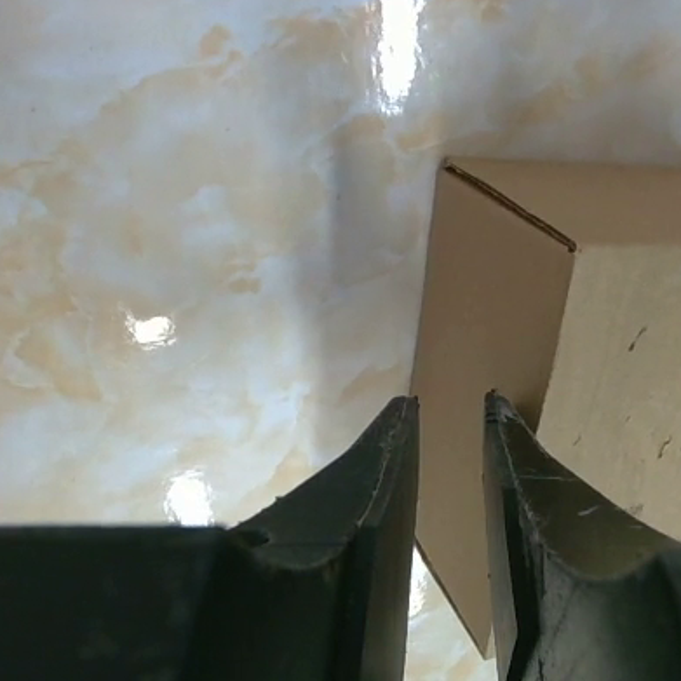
Question: How should I move, left or right, to get my gripper in line with the box at x=669, y=317?
Answer: right

Question: How far is it, along the gripper's heading, from the fingertips to the box at x=669, y=317? Give it in cm.
Answer: 1.2

